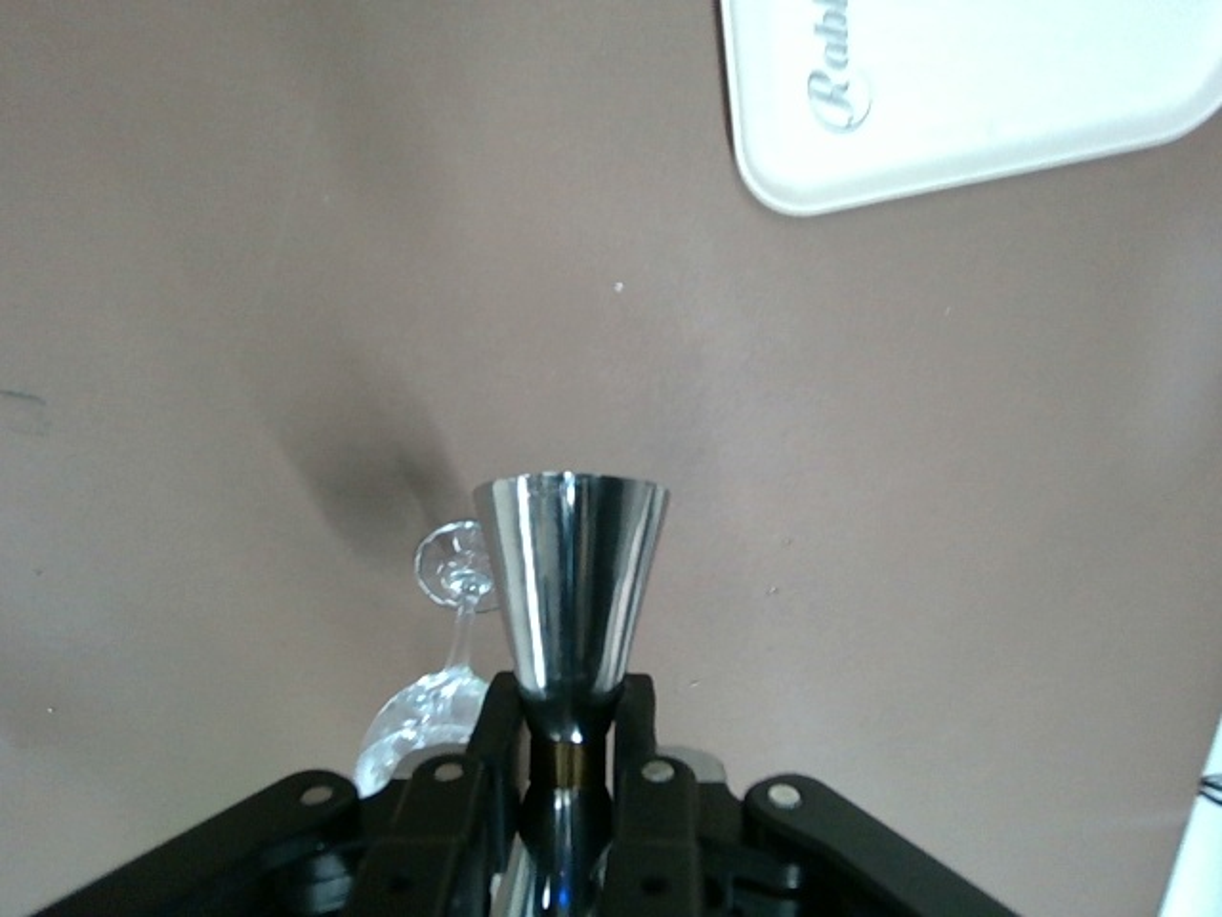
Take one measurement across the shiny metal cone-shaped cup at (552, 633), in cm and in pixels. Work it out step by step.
Physical size ≈ 5.1 cm
Opposite edges: (539, 738), (574, 471)
Apparent size = sqrt((574 - 539)^2 + (738 - 471)^2) = 269 px
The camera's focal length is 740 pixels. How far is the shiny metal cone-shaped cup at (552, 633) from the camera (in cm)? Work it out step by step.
Distance = focal length * physical size / apparent size = 740 * 5.1 / 269 = 14.0 cm
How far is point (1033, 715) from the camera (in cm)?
55.6
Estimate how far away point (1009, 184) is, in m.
0.342
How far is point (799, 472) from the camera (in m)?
0.423
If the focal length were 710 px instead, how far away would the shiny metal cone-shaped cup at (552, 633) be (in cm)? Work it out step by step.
Distance = focal length * physical size / apparent size = 710 * 5.1 / 269 = 13.5 cm
